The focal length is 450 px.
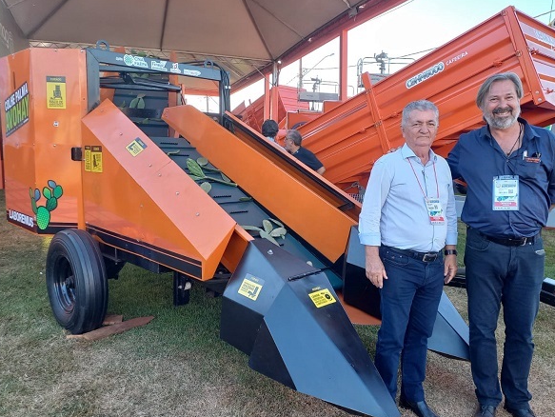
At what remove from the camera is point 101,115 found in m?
3.11

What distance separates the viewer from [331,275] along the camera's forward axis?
2.94 metres

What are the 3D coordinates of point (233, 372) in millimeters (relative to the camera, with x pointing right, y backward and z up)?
(-263, -2691, -990)

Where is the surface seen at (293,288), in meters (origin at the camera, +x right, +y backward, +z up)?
(0.07, -2.03, -0.37)

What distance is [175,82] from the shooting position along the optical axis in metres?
4.54

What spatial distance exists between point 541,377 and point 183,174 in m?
2.50

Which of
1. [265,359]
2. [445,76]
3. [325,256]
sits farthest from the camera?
[445,76]

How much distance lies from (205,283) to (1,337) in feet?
5.29

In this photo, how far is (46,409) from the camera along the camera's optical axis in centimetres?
230

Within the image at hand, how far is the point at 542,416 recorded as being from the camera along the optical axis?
2325mm

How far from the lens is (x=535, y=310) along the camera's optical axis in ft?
7.20

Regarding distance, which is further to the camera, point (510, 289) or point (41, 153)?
point (41, 153)

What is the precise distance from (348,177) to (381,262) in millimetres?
3374

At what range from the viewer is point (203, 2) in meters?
11.9

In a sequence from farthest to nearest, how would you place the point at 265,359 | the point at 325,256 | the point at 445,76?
the point at 445,76
the point at 325,256
the point at 265,359

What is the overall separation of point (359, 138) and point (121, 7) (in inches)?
379

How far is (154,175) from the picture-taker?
8.79ft

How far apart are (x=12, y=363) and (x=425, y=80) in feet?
13.5

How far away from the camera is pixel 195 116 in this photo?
3683mm

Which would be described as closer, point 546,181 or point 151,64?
point 546,181

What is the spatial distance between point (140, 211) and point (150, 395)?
1.04 metres

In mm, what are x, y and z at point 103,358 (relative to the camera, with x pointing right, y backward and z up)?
(-1098, -2839, -946)

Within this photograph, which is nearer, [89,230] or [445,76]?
[89,230]
